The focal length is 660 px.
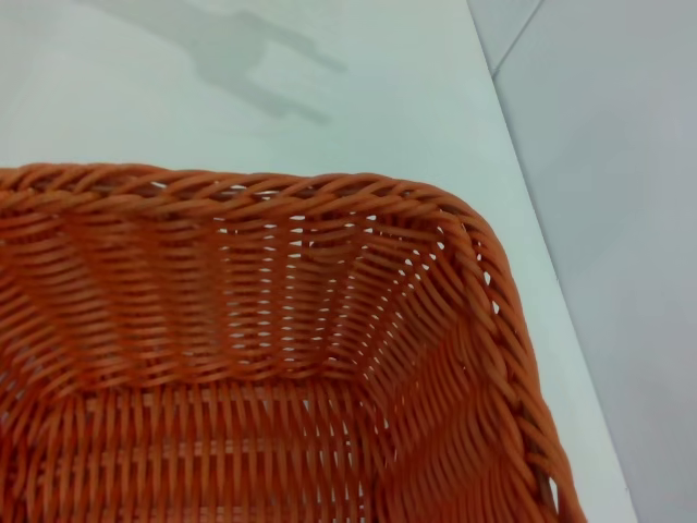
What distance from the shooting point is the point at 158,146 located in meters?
0.42

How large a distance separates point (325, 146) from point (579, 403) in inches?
9.53

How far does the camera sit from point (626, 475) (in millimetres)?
364

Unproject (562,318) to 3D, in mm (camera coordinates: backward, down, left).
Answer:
(-430, 36, -134)

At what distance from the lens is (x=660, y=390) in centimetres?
35.3

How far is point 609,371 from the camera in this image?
0.39m

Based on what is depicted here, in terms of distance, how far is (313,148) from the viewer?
470 mm

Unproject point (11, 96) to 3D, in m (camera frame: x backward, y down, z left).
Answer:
(-0.395, -0.099, 0.204)

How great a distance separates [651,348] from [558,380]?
57 millimetres

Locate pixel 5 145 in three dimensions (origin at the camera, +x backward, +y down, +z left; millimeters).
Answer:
(-375, -66, 197)

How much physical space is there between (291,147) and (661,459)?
298 mm

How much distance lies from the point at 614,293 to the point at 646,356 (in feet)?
0.15

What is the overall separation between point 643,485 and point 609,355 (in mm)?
74

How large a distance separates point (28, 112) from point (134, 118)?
0.198 ft

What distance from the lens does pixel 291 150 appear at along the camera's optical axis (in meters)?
0.46

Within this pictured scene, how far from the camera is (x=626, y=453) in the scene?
36.7cm

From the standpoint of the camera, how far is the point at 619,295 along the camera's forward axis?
15.48 inches

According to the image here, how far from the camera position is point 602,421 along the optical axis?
0.39m
